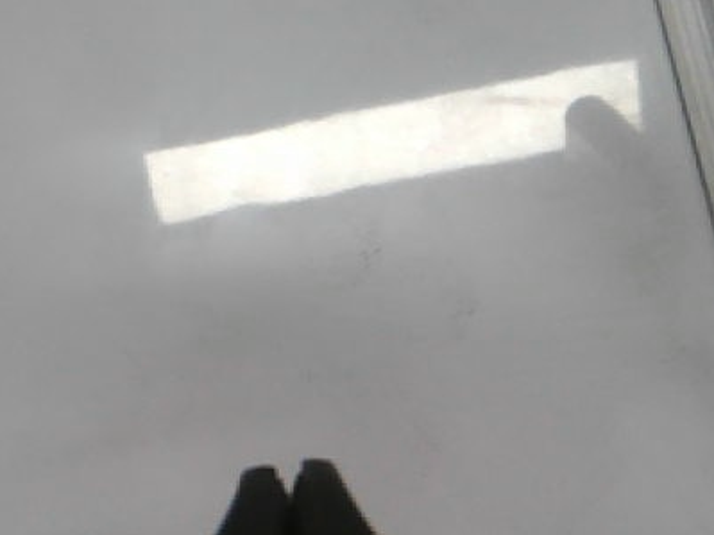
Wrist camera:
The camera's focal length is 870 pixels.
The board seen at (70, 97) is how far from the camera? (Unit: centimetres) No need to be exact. 23 centimetres
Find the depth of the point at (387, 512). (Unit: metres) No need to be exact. 0.20 metres
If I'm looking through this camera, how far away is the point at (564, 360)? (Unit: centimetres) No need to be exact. 21 centimetres
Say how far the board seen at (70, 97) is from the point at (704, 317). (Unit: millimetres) 167 millimetres
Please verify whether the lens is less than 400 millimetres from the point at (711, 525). Yes
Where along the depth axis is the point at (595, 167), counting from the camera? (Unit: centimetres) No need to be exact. 22 centimetres
